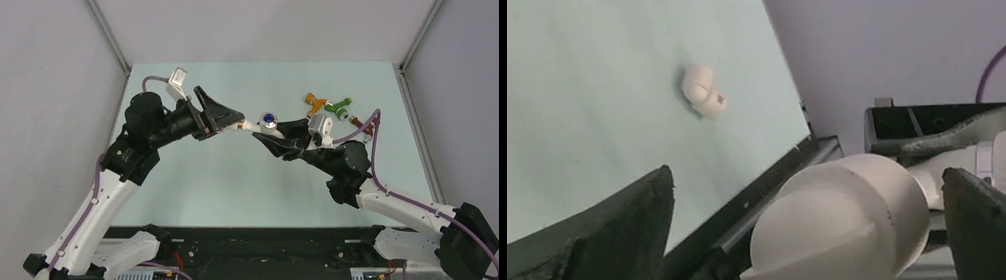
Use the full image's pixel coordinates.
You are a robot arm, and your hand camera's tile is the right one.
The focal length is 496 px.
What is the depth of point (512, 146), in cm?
42.9
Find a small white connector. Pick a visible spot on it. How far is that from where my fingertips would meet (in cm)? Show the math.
Where the fingertips would meet: at (806, 177), depth ≈ 14.9 cm
Small white connector: at (703, 89), depth ≈ 61.0 cm
Forward = object depth - fingertip depth = 61.0 - 14.9 = 46.1 cm
Right of the fingertips ≈ -13.2 cm
Down from the fingertips ≈ -5.4 cm
Straight-line distance = √(forward² + right² + down²) = √(46.1² + (-13.2)² + (-5.4)²) = 48.3 cm
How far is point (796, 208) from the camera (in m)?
0.122
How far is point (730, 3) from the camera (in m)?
0.746
